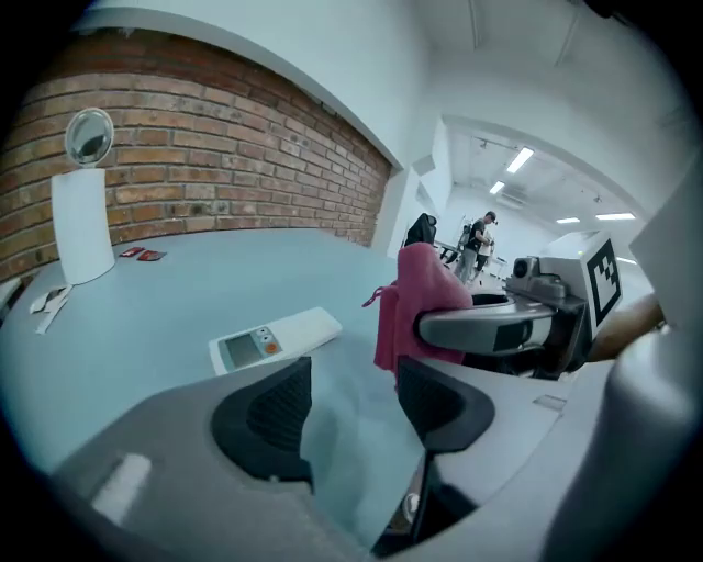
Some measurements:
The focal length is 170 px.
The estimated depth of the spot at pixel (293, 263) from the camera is 0.421 m.
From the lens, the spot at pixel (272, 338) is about 0.182 m away.
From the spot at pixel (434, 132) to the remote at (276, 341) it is 1.949 m.
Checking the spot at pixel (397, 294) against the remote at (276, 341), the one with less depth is the spot at pixel (397, 294).
